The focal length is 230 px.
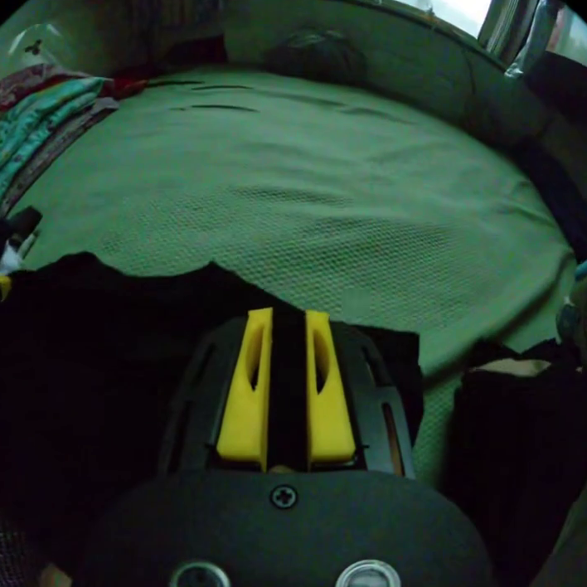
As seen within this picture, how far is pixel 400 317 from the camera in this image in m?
0.25

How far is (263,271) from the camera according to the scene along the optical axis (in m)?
0.26

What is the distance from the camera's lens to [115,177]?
0.33 meters

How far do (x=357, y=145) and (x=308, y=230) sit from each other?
0.32 metres

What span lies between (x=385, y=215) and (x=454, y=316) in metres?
0.17

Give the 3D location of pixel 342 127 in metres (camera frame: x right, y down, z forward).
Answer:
(0.120, -0.422, 0.507)

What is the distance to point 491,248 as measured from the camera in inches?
13.57

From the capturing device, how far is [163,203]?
0.969 feet

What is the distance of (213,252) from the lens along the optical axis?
10.24 inches

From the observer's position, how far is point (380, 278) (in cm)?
27.4

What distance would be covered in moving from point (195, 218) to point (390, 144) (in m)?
0.51

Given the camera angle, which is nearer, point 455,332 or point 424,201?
point 455,332

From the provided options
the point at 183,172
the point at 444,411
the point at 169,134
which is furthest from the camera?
the point at 169,134

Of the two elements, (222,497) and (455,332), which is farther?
(455,332)

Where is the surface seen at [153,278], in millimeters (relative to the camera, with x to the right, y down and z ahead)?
(-154, -20, 233)

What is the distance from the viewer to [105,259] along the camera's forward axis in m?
0.24

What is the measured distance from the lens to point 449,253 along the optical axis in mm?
311

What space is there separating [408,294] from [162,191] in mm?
375

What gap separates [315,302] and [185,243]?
17.0 centimetres

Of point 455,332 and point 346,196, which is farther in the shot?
point 346,196

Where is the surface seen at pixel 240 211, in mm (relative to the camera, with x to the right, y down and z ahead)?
(-70, -109, 297)

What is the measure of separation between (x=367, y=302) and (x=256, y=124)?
46.4cm

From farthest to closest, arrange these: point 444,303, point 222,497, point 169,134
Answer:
point 169,134 → point 444,303 → point 222,497
